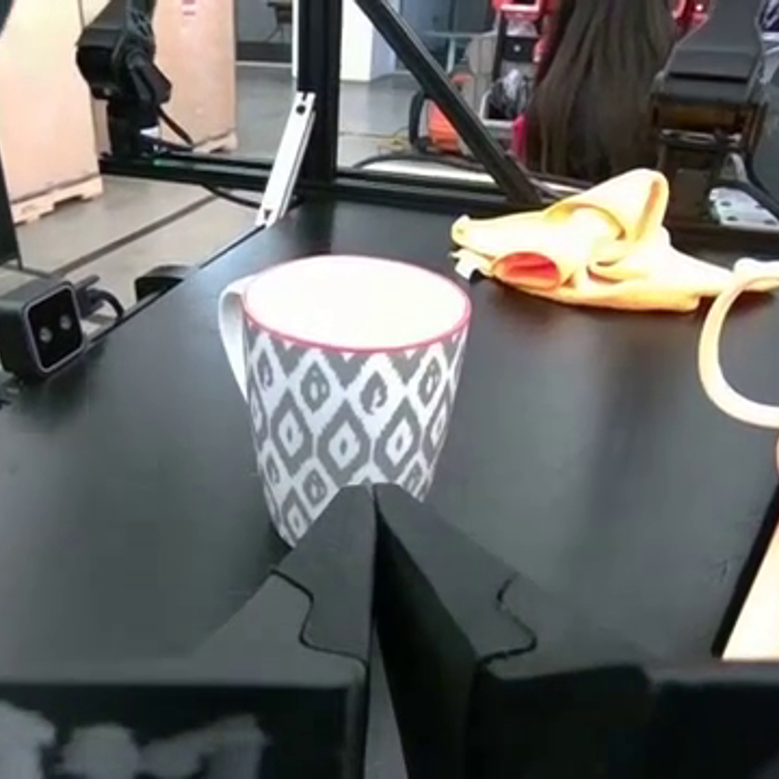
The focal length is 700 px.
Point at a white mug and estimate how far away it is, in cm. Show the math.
Pixel: (342, 325)
Edges: (249, 414), (460, 356)
Size in the image = √((460 − 249)² + (414 − 356)²) = 219 px
Physical size ≈ 8.1 cm
Distance = focal length × physical size ÷ size in the image = 700 × 8.1 ÷ 219 = 25.9 cm
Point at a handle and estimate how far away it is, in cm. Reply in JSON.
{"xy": [764, 414], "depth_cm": 26.0}
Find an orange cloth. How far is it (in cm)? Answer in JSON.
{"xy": [583, 252], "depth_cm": 53.1}
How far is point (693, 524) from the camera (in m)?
0.313
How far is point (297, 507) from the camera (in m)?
0.273
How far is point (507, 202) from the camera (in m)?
0.694
